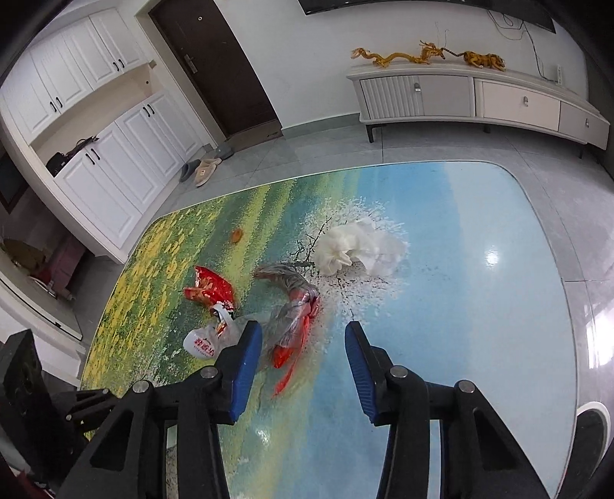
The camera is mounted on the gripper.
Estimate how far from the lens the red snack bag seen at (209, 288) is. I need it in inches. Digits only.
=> 7.5
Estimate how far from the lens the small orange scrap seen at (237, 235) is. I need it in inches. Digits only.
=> 9.6
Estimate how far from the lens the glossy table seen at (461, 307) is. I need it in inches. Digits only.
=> 4.9
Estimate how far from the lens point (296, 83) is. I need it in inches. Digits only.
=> 45.9
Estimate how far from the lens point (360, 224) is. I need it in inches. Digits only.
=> 6.4
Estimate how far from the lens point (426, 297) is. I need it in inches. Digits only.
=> 5.5
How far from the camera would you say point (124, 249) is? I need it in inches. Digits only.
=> 58.5
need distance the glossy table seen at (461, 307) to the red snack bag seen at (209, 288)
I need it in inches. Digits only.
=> 7.6
